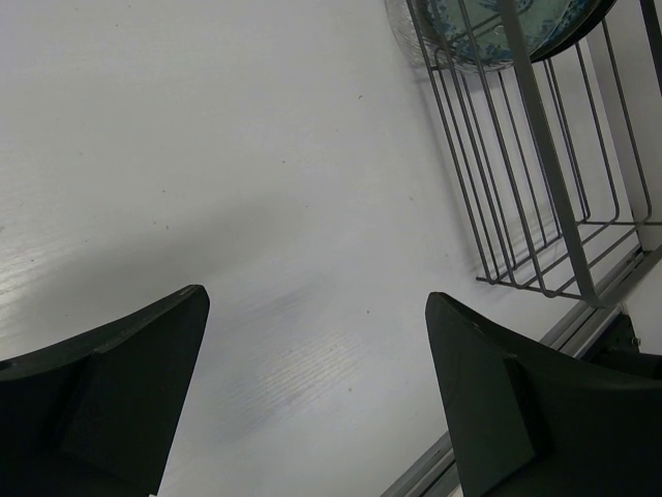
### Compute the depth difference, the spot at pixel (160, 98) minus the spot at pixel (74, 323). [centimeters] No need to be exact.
~3 cm.

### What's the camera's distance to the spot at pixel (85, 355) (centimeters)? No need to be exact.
~8 cm.

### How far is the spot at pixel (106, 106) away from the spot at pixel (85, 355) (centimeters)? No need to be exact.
~18 cm.

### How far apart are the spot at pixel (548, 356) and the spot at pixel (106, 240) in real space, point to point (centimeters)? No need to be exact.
~21 cm.

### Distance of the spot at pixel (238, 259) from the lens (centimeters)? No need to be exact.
~25 cm.

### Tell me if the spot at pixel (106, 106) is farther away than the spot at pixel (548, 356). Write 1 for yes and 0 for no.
1

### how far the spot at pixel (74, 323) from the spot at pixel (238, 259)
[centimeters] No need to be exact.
~9 cm.

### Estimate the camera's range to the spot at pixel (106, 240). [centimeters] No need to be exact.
~21 cm.

